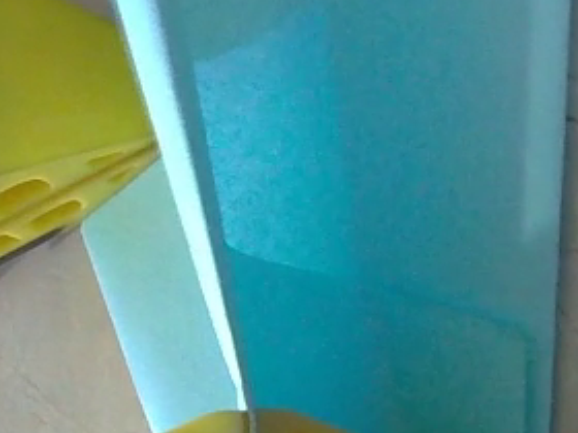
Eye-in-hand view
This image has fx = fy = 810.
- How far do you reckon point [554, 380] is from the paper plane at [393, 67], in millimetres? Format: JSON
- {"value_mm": 38}
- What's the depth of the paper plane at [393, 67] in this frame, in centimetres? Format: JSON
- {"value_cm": 9.5}
